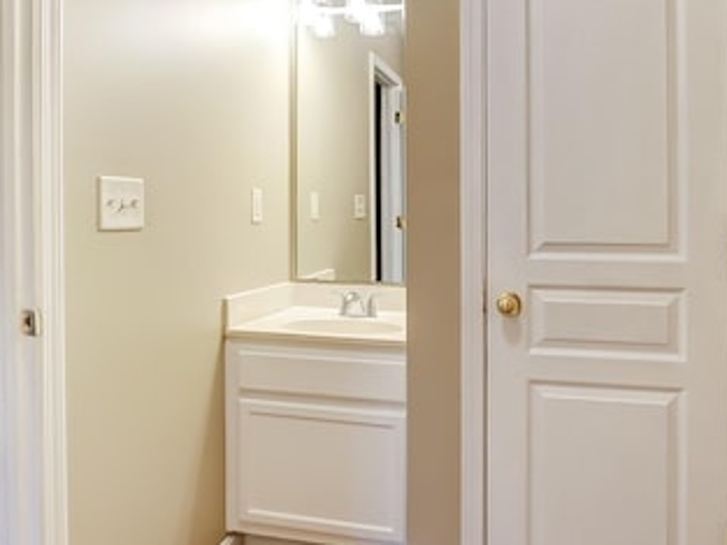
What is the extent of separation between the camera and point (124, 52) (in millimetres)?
1625

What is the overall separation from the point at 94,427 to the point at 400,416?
2.84 feet

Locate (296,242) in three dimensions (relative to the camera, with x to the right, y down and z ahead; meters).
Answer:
(-0.28, -0.14, 2.72)

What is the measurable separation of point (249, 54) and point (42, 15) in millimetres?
1008

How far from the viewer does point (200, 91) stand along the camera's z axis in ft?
6.52

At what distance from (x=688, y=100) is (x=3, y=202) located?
1616mm

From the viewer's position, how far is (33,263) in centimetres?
141

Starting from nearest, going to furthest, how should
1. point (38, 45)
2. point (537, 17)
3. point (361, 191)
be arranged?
point (38, 45), point (537, 17), point (361, 191)

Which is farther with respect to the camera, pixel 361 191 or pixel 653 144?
pixel 361 191

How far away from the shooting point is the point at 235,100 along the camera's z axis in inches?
87.5

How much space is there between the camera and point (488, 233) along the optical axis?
1.73 m

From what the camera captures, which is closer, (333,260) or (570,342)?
(570,342)

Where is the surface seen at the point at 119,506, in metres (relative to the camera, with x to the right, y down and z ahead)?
(-0.61, 0.58, 1.73)

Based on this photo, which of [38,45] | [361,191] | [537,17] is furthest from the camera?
[361,191]

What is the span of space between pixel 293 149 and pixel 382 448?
4.21ft

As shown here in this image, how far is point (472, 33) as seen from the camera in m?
1.68

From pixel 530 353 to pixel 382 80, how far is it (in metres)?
1.27

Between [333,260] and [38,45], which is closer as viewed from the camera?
[38,45]

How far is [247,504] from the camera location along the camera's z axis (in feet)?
7.41

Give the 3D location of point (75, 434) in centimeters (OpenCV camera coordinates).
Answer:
(-65, 36, 156)

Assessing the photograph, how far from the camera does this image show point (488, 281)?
1.75 meters

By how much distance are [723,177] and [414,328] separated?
895mm

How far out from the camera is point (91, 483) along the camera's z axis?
1.62m
